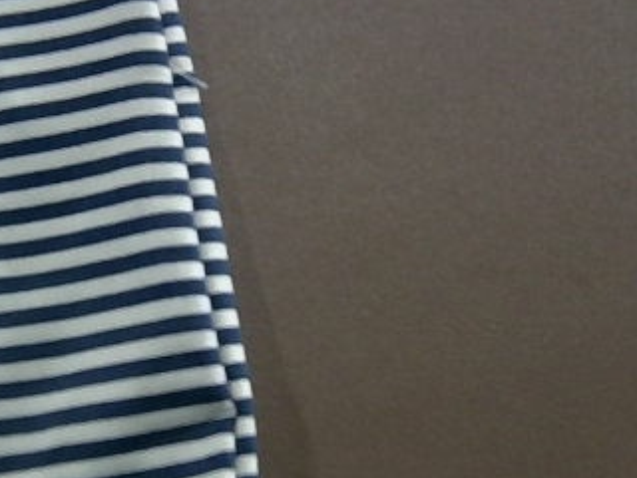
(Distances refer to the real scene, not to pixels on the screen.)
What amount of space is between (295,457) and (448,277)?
0.044 meters

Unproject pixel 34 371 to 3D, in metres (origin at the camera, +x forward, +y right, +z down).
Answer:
(0.157, -0.050, 0.023)

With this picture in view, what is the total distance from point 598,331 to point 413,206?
0.041m

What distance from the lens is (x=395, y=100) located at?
18.3cm

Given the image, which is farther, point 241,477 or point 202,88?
point 202,88

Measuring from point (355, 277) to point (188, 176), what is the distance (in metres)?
0.036

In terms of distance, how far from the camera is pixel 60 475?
0.500ft

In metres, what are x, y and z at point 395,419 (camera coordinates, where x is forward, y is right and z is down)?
(0.168, 0.014, 0.032)

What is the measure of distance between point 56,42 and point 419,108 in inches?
2.81

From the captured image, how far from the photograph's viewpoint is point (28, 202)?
16.5 cm

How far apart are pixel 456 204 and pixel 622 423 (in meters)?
0.049

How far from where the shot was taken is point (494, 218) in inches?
7.06

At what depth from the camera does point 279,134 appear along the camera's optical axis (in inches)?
7.03

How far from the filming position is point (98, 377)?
0.157 meters

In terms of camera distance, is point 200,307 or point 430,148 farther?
point 430,148

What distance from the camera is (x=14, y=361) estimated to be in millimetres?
158

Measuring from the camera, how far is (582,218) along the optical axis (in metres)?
0.181

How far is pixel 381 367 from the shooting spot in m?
0.170

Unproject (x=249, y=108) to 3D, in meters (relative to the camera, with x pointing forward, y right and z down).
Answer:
(0.179, -0.013, -0.025)

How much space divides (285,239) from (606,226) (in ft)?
0.199
